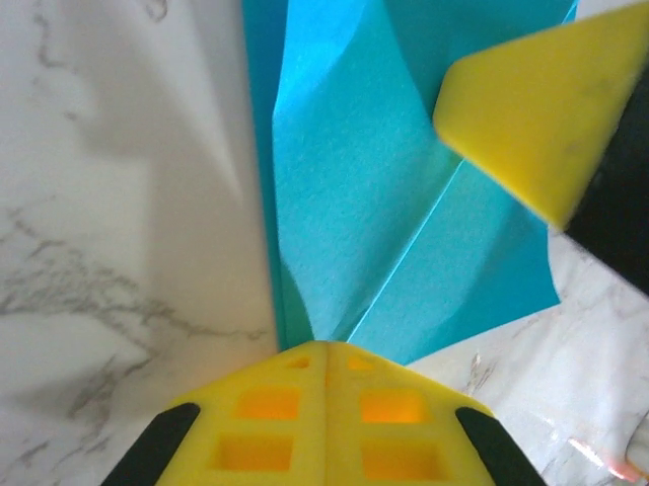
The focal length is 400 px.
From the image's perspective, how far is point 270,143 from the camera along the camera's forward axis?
7.1 centimetres

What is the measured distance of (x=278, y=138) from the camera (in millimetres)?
72

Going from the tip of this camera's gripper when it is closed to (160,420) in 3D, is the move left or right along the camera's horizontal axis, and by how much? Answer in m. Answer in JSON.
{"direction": "left", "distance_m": 0.025}

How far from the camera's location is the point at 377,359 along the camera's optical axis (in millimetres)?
80

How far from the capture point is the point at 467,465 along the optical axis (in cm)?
5.0

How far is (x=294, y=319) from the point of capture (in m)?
0.085

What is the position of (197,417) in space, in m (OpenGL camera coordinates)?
(-0.019, -0.027, -0.060)

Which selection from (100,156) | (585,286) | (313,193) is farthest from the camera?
(585,286)

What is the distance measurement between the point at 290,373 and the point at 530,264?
0.313ft

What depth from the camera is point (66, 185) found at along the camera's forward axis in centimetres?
5.7

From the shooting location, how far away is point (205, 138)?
2.58 inches

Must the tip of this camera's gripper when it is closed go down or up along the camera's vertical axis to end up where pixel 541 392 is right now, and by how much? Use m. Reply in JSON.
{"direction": "down", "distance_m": 0.034}

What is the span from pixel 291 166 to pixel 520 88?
0.044m

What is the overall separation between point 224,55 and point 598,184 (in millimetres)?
63

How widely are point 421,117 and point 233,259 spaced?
5.1 centimetres

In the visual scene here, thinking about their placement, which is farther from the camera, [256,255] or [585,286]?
[585,286]

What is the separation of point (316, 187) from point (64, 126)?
4.3 centimetres

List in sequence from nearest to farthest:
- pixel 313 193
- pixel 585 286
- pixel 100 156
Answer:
pixel 100 156
pixel 313 193
pixel 585 286

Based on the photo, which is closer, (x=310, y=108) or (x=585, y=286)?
(x=310, y=108)

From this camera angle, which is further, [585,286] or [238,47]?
[585,286]

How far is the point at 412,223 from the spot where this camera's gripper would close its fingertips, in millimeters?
40

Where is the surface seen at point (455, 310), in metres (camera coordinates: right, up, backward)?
(0.039, -0.020, -0.116)

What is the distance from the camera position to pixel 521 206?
118mm

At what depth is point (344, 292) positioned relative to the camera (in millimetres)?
91

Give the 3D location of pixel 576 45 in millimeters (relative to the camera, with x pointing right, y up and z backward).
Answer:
(40, 31, -63)

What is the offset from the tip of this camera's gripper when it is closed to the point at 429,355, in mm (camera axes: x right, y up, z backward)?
(30, -4, -20)

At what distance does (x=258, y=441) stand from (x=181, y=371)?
25mm
